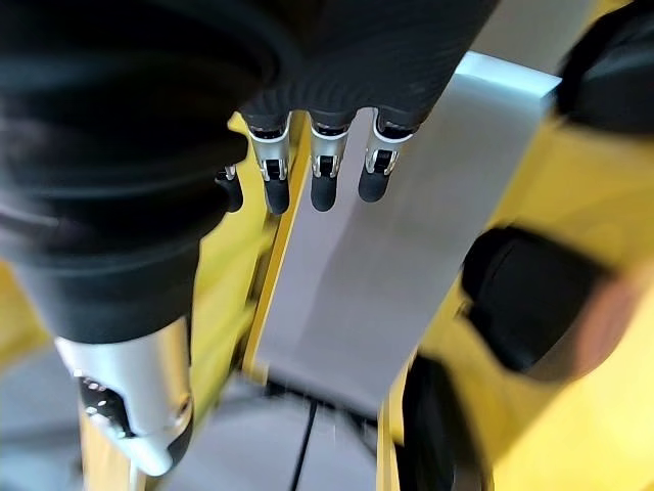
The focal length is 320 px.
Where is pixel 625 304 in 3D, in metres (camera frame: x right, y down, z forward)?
(0.284, 0.039, 0.290)

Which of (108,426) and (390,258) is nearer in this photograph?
(108,426)

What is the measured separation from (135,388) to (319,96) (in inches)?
3.01

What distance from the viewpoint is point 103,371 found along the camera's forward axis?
63 millimetres

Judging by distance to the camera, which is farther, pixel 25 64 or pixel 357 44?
pixel 357 44

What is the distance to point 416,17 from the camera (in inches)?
2.34

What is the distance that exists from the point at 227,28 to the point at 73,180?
3.2 centimetres

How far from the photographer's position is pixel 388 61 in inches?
2.71

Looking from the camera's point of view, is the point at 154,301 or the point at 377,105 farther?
the point at 377,105

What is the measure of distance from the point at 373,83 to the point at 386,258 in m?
0.868

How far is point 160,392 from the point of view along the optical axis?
7.1 centimetres

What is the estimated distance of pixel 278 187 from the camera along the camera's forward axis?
6.95 inches

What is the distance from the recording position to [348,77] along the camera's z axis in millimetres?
72

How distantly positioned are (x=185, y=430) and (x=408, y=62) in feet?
0.330

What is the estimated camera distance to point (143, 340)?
62 mm

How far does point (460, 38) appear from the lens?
6.5cm

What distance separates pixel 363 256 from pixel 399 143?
810 millimetres

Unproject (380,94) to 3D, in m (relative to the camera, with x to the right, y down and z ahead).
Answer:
(0.017, -0.040, 0.079)

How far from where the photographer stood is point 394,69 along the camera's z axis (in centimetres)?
7.1

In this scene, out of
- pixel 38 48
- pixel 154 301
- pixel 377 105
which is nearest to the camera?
pixel 38 48

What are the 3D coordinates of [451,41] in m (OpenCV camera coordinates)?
(0.028, -0.044, 0.065)

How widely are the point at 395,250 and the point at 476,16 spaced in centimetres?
86.7

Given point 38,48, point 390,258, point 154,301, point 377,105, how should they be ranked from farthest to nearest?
point 390,258, point 377,105, point 154,301, point 38,48
